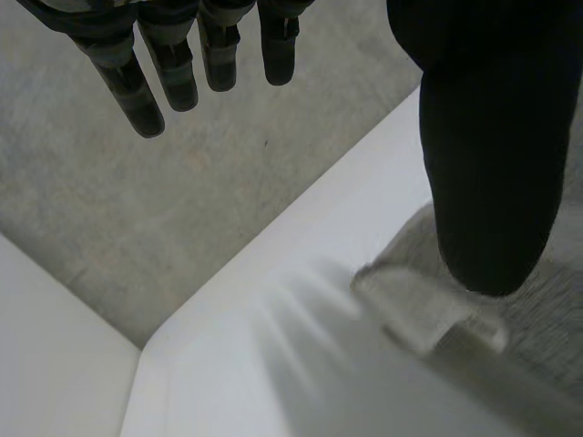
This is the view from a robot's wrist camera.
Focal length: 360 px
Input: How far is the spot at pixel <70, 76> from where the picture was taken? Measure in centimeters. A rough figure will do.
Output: 48
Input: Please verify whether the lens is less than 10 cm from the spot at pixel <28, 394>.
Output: no
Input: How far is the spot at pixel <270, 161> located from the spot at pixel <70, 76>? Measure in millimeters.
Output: 296
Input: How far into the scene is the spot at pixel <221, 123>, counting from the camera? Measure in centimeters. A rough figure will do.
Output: 54
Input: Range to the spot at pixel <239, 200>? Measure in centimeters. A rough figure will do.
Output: 56
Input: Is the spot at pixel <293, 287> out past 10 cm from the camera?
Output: yes
